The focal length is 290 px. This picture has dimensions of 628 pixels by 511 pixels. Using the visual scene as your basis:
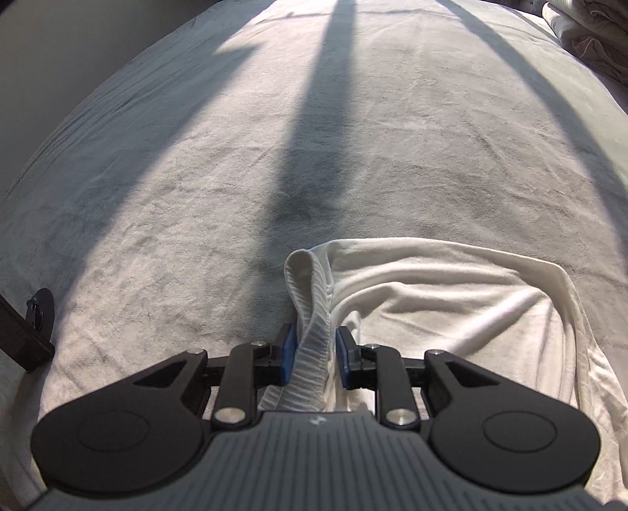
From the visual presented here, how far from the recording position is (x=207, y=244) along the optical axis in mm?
227

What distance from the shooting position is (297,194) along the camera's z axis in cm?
23.7

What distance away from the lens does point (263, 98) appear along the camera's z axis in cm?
33.4

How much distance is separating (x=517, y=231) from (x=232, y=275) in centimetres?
22.2

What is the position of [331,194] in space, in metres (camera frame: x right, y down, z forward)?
(0.013, -0.054, 0.231)

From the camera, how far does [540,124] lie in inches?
9.65

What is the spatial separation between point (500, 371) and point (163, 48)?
118.0 cm

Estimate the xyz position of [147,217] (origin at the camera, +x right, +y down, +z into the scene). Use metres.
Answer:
(-0.171, -0.045, 0.260)

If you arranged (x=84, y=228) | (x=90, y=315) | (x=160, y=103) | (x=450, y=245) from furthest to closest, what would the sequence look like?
1. (x=160, y=103)
2. (x=84, y=228)
3. (x=90, y=315)
4. (x=450, y=245)

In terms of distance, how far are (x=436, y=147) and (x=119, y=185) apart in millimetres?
368

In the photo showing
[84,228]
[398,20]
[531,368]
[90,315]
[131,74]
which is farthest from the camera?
[131,74]

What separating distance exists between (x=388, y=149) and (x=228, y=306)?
0.633 ft

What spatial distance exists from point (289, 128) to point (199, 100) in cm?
20.3

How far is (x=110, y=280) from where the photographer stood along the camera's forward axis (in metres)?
0.228

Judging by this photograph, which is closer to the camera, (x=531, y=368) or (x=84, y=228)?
(x=531, y=368)

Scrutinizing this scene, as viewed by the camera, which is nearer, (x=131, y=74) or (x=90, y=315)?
(x=90, y=315)

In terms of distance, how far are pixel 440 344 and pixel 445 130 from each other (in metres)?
0.212

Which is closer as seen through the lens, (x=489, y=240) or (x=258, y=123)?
(x=489, y=240)

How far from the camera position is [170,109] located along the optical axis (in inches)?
14.96

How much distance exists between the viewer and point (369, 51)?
37.6cm

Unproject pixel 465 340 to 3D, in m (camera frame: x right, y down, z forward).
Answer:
(0.092, 0.048, 0.158)

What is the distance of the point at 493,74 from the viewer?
0.310 m

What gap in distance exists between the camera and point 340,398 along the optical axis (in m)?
0.141
